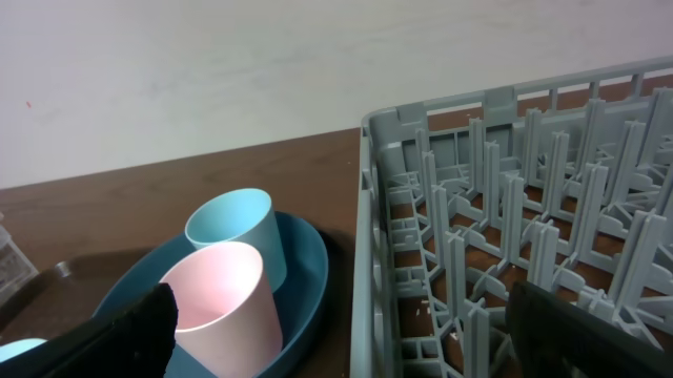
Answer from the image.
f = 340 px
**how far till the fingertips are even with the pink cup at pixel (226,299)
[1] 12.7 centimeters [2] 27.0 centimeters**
1

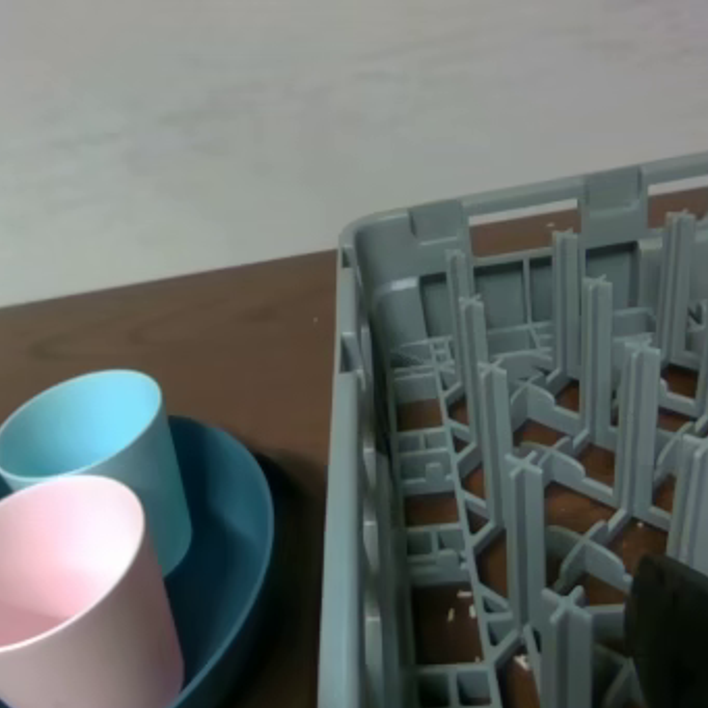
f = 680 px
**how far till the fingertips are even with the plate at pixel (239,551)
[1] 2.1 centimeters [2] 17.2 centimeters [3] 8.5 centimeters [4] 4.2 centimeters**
2

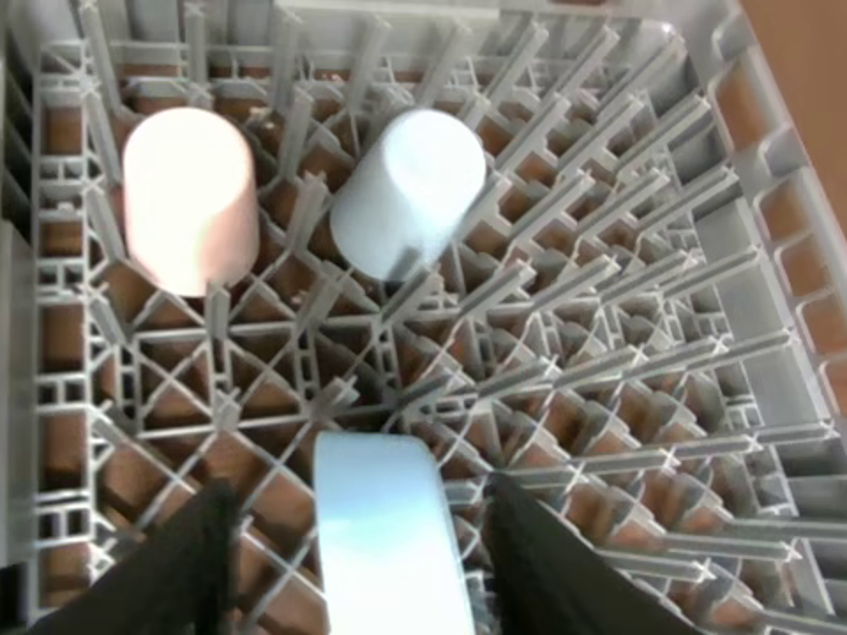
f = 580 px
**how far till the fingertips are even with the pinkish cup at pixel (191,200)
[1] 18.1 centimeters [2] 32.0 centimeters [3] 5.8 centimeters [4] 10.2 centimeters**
1

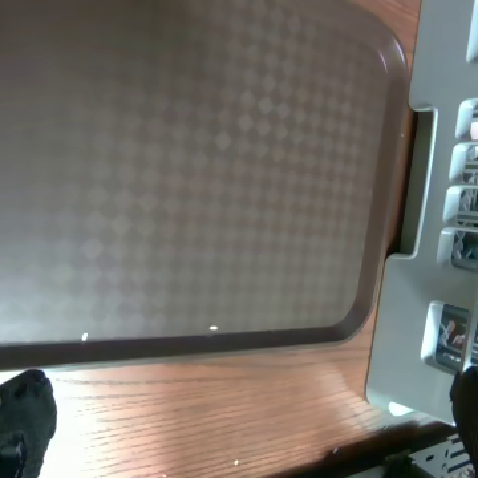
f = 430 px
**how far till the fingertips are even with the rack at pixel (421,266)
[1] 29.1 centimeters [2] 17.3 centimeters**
1

